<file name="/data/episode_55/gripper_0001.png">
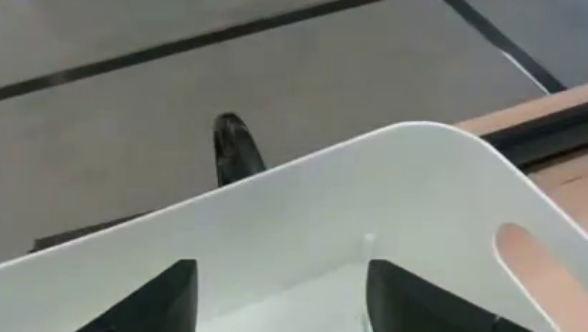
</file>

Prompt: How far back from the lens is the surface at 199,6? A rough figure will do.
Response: Its depth is about 6ft.

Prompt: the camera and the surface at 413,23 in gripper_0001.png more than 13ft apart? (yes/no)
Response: no

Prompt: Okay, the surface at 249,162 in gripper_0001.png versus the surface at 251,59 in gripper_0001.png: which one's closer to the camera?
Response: That's the surface at 249,162 in gripper_0001.png.

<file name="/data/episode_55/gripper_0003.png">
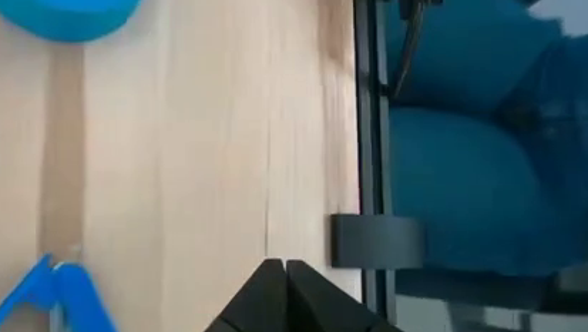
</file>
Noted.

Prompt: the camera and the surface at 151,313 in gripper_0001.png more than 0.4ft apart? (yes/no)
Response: no

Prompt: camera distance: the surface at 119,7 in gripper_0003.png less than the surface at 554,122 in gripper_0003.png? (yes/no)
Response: yes

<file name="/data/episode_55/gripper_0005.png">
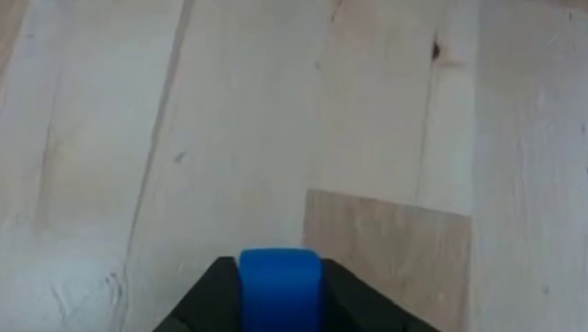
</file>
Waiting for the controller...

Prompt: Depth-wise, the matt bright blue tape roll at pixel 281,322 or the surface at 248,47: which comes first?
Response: The matt bright blue tape roll at pixel 281,322, it seems.

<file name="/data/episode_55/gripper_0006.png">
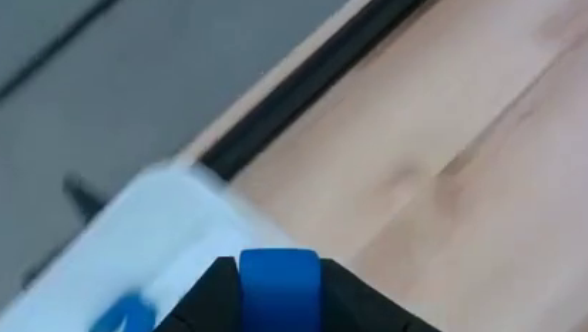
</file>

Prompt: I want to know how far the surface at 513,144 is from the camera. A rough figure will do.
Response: The depth is 1ft.

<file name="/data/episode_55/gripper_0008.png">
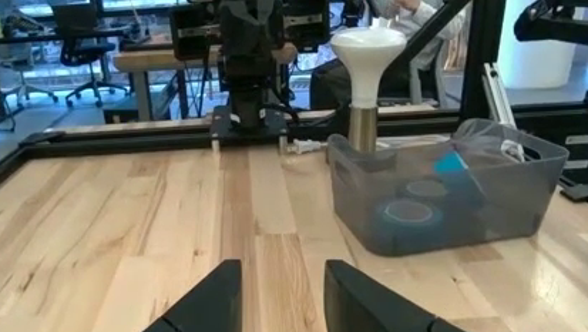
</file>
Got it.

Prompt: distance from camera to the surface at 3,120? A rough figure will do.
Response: That's 12ft.

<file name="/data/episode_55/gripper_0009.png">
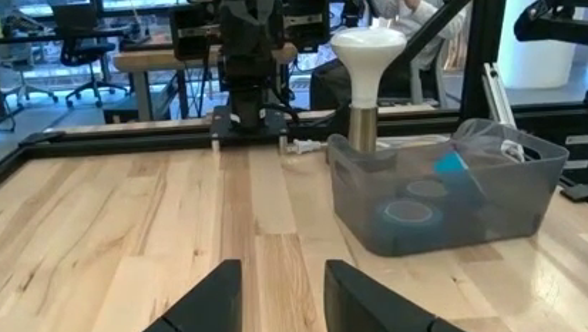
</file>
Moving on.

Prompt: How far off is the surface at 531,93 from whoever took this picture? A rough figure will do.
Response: It's 14ft away.

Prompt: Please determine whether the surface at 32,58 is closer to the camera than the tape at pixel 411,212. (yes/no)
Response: no

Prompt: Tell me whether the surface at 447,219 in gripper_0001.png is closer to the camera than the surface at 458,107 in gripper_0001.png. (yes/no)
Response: yes

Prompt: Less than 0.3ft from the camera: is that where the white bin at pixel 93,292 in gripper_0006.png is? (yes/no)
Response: no

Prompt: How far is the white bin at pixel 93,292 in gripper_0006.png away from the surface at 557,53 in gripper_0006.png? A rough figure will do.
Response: 1ft

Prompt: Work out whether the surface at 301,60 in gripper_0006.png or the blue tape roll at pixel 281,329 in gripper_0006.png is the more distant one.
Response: The surface at 301,60 in gripper_0006.png is the farther one.

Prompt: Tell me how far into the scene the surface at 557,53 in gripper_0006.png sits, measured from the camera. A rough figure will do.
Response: Approximately 1ft.

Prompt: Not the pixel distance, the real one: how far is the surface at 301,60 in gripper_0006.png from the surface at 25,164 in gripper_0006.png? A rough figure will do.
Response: The distance is about 5ft.

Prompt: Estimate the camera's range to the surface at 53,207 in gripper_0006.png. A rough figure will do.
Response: The camera is 5ft from the surface at 53,207 in gripper_0006.png.

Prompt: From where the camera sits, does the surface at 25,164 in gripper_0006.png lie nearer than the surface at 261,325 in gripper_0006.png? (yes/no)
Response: no

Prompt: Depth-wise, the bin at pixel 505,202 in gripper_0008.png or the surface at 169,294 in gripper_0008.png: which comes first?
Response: The closer one is the surface at 169,294 in gripper_0008.png.

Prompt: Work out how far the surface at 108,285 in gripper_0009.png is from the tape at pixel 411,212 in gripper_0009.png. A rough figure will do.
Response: About 1ft apart.

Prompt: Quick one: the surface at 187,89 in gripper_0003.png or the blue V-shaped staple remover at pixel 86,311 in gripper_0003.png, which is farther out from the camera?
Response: The surface at 187,89 in gripper_0003.png is more distant.

